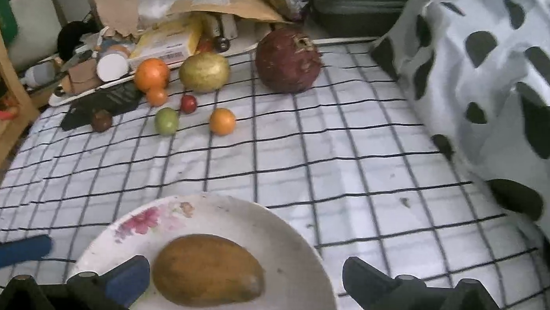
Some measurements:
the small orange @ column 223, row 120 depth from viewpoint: 29.1 centimeters
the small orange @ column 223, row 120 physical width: 2.7 centimeters
